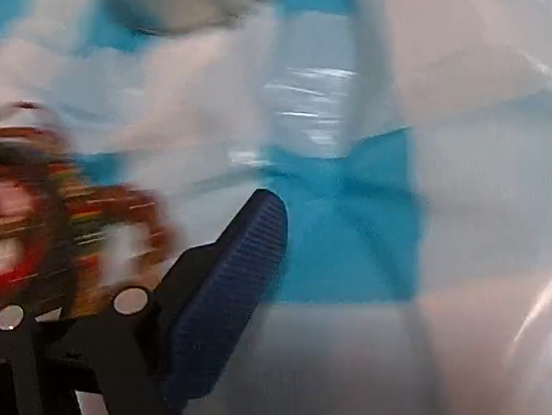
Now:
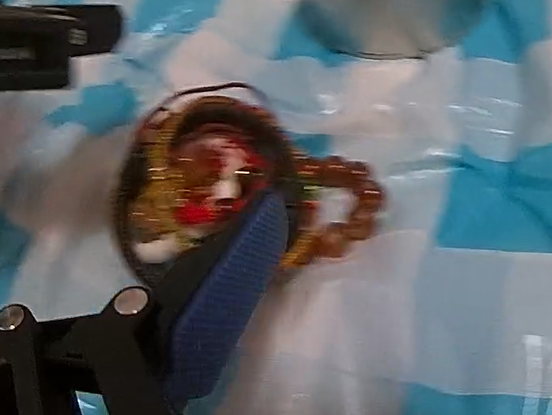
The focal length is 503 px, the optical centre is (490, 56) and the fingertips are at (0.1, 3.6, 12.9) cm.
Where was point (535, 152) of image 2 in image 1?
[371, 144]
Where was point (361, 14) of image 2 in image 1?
out of view
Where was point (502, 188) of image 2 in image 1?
[331, 199]
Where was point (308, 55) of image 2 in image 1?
[109, 44]
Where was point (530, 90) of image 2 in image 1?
[363, 51]
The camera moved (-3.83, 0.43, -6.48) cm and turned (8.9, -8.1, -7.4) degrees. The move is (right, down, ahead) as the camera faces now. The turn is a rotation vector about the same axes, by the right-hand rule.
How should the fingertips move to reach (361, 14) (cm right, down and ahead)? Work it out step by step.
Match in image 1: out of view, so can't triangulate
Estimated depth ~ 23.5 cm
Right of the camera ~ -6.2 cm
Down from the camera ~ -2.0 cm
From the fingertips = (right, down, depth) - fingertips = (-6.2, -2.0, 23.5) - (0.1, 3.6, 12.9) = (-6.3, -5.6, 10.6) cm
If I closed now, would that point be between the fingertips? no
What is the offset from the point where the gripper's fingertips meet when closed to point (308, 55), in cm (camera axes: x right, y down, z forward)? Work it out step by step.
Match in image 1: (109, 44)
Lens distortion: too large to triangulate
Estimated depth ~ 25.4 cm
Right of the camera ~ -9.6 cm
Down from the camera ~ -0.1 cm
From the fingertips = (right, down, depth) - fingertips = (-9.6, -0.1, 25.4) - (0.1, 3.6, 12.9) = (-9.7, -3.7, 12.5) cm
If I closed now, would that point be between the fingertips? no
